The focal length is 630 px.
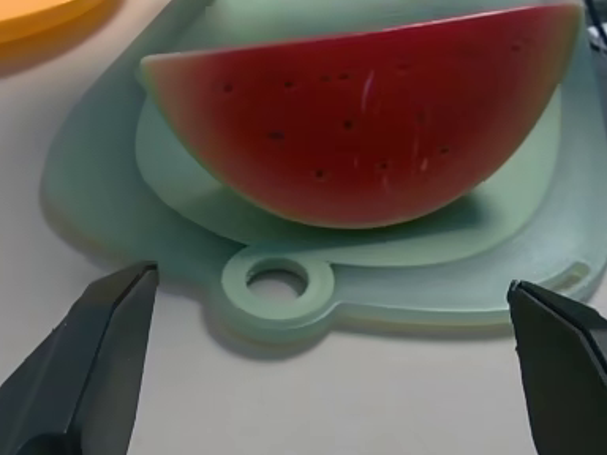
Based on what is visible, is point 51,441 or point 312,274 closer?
point 51,441

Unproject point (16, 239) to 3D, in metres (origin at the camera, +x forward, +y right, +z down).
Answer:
(0.211, -0.099, 0.004)

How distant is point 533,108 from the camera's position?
19.8 cm

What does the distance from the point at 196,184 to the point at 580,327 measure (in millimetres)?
155

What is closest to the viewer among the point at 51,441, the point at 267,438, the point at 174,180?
the point at 51,441

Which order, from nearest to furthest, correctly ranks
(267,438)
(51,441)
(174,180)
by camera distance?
(51,441)
(267,438)
(174,180)

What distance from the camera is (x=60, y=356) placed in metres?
0.089

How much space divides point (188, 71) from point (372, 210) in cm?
7.0

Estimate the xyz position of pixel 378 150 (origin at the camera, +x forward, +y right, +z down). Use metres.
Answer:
(0.191, 0.022, -0.023)

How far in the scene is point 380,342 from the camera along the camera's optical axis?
18.4 cm

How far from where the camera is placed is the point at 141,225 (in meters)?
0.215

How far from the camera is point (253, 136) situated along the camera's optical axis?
183mm

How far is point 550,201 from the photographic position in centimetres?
22.3

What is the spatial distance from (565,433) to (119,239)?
0.155 meters

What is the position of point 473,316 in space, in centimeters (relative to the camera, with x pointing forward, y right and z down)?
(18.7, 5.0, 2.7)

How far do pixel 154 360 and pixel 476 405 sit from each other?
9.1 centimetres

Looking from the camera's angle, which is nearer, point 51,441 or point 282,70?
point 51,441

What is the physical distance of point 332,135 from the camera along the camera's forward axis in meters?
0.187

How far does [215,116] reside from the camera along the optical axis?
0.179m

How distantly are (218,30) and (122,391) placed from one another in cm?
26.1

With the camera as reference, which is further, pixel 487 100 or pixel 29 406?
pixel 487 100

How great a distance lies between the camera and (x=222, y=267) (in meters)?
0.200

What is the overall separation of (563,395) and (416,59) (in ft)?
0.370
